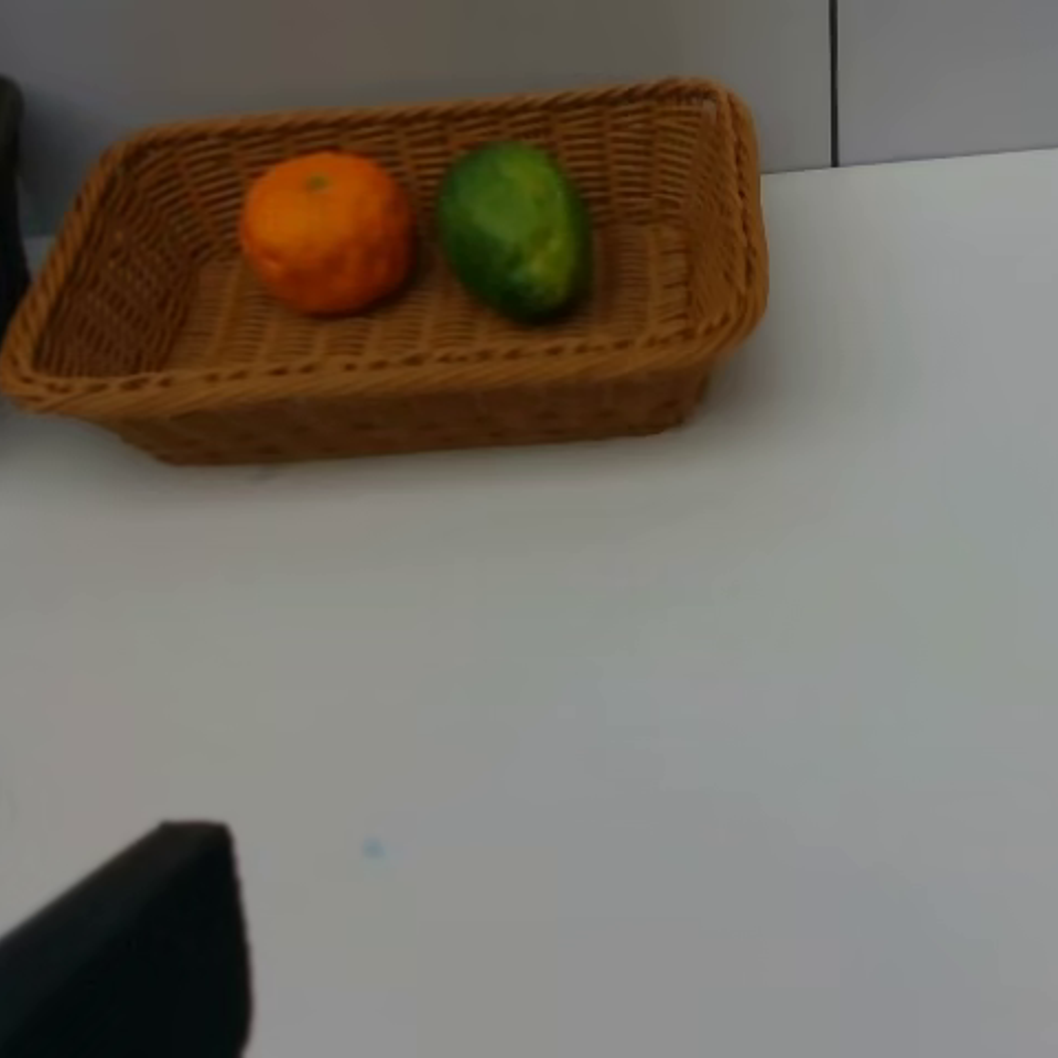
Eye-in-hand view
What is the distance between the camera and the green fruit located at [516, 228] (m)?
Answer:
0.556 metres
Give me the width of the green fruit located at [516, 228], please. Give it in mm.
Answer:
64 millimetres
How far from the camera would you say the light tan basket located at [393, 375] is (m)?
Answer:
0.472 metres
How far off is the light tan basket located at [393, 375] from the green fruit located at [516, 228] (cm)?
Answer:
11.5 centimetres
